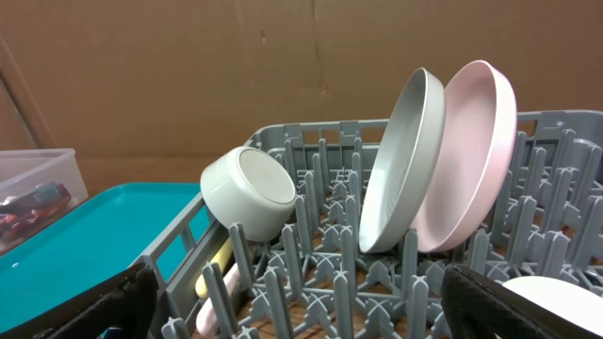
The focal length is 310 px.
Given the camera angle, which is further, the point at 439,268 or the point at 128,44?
the point at 128,44

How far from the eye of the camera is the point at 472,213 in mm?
215

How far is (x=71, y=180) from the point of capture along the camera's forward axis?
1.785ft

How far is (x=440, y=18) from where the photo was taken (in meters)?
0.487

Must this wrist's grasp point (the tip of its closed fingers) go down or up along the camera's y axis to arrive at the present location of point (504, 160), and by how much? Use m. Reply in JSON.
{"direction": "up", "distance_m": 0.040}

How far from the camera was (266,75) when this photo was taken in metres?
0.603

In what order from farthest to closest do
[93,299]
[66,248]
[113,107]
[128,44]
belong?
[113,107]
[128,44]
[66,248]
[93,299]

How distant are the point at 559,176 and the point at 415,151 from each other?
0.210 meters

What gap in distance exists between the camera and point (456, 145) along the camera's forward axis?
0.299m

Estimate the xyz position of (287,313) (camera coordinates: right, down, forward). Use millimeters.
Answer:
(-9, 118, 248)

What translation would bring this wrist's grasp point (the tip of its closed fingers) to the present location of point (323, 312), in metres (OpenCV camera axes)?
(0.022, 0.093, 0.174)

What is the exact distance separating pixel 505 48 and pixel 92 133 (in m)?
0.933

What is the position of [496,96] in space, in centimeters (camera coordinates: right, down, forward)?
(14.5, -5.3, 22.3)

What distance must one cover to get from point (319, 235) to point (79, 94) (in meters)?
0.728

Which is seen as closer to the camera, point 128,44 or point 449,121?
point 449,121

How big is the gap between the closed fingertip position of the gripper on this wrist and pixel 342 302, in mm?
139

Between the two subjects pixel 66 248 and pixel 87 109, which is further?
pixel 87 109

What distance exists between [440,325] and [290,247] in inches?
5.50

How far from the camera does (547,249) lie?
23.1cm

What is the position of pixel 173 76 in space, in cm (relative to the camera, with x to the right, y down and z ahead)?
(-27.0, -19.7, 65.9)

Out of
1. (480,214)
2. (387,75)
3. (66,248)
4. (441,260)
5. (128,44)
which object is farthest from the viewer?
(128,44)

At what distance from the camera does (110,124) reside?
2.522ft

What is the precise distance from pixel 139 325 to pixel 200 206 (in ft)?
0.797

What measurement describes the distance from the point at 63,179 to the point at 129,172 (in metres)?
0.166

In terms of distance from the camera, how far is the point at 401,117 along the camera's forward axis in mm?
355

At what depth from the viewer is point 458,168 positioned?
0.280 meters

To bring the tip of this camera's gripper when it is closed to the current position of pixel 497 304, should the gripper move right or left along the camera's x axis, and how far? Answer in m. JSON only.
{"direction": "right", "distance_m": 0.046}
